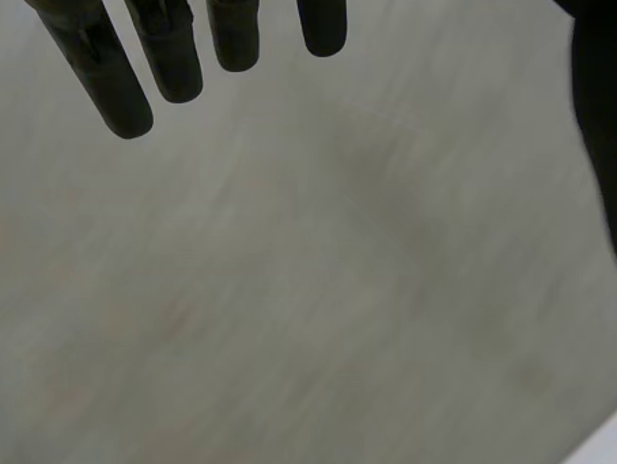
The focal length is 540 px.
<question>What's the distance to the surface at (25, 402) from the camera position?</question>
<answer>It's roughly 55.8 centimeters from the lens.</answer>
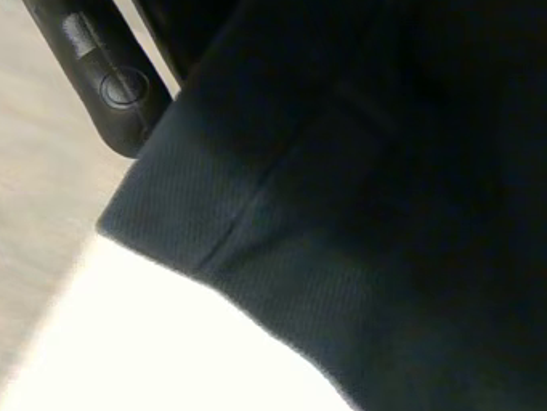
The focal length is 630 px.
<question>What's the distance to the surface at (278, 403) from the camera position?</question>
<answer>It's roughly 30.7 centimeters from the lens.</answer>
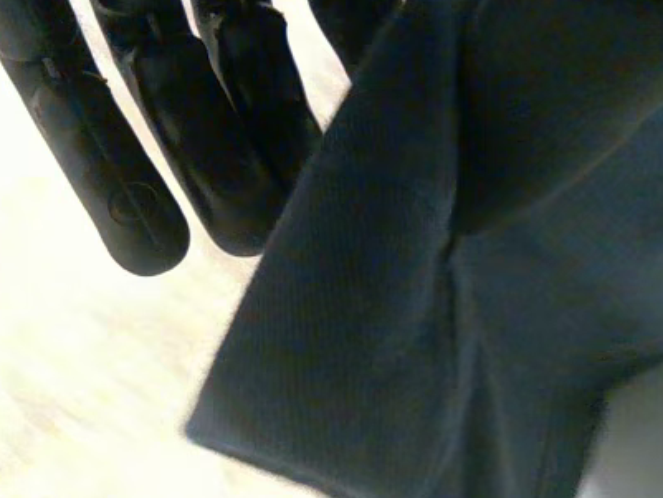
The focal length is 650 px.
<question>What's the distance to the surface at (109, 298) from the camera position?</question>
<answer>It's roughly 56.9 centimeters from the lens.</answer>
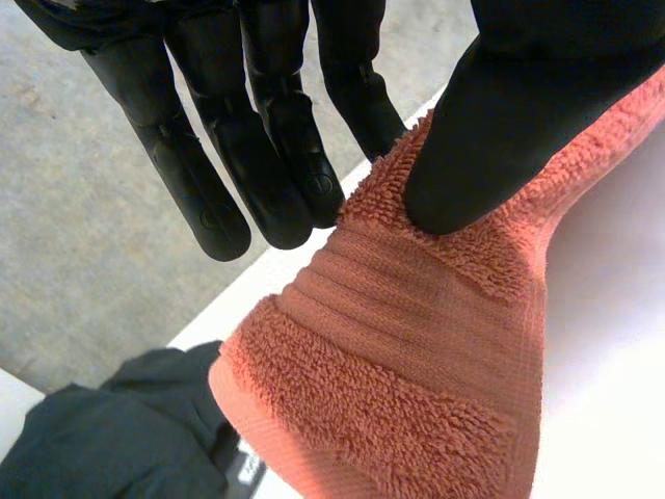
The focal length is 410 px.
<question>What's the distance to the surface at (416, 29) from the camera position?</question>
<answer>It's roughly 80.9 centimeters from the lens.</answer>
